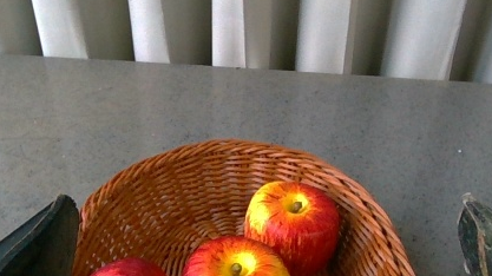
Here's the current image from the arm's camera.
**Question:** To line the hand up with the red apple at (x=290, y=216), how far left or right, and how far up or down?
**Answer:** Right by 4.1 cm / down by 16.2 cm

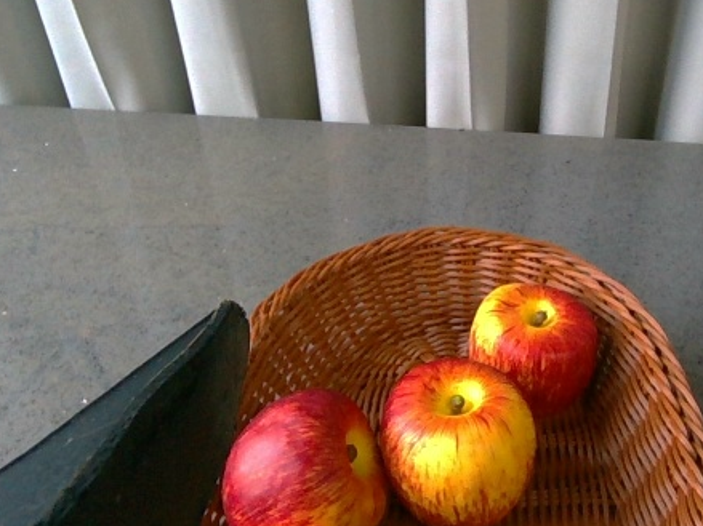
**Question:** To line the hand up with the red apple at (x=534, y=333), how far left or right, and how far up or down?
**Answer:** Right by 3.9 cm / down by 16.2 cm

